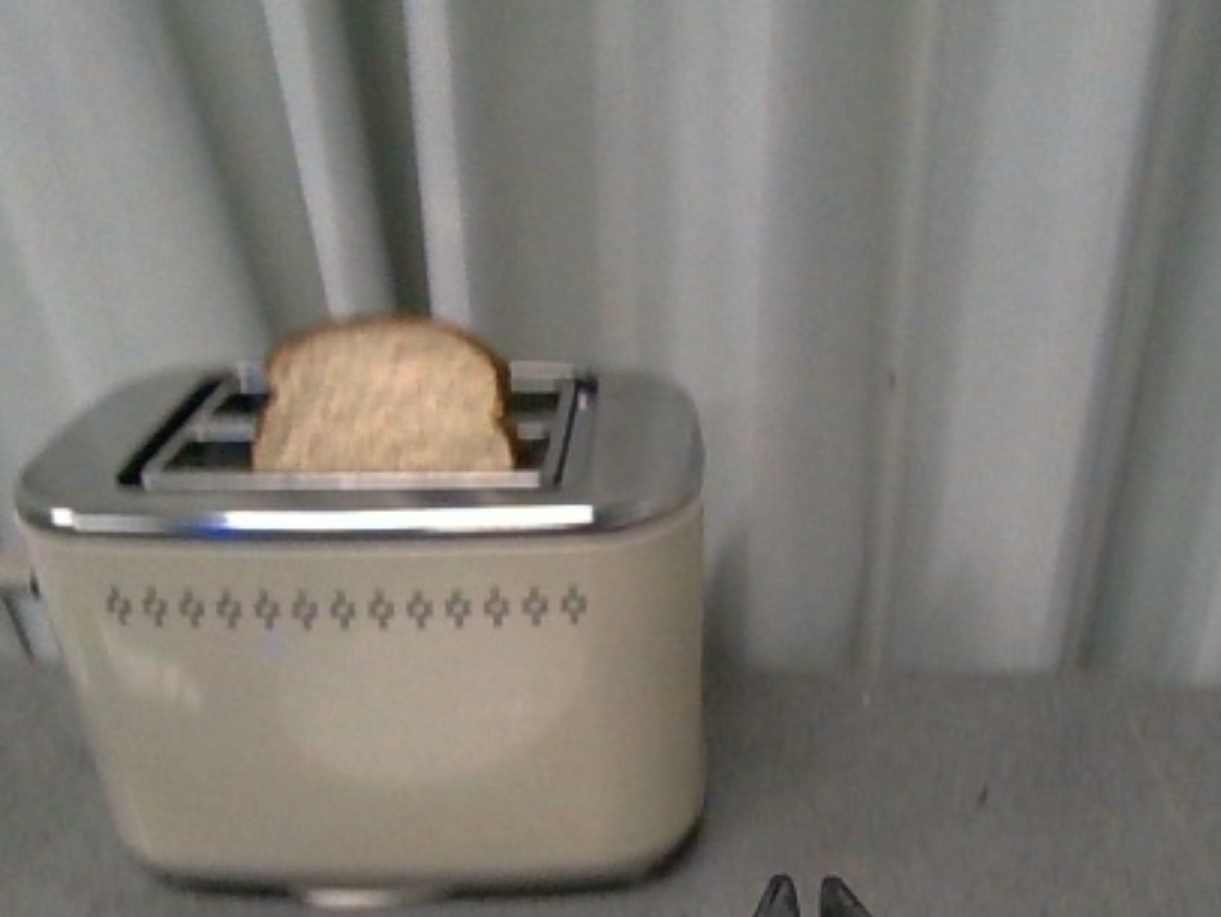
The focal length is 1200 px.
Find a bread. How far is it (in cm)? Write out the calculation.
Position in the image: (377, 392)
Edges: (272, 393), (506, 393)
Span in the image = 506 - 272 = 234 px
Real span ~ 8.7 cm
Depth = focal length * real span / span in the image = 1200 * 8.7 / 234 = 44.6 cm
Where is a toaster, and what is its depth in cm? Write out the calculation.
Position in the image: (356, 683)
Edges: (55, 631), (702, 631)
Span in the image = 702 - 55 = 647 px
Real span ~ 23.5 cm
Depth = focal length * real span / span in the image = 1200 * 23.5 / 647 = 43.6 cm
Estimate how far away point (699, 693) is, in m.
0.480
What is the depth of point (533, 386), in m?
0.500
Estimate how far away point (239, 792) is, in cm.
45.8
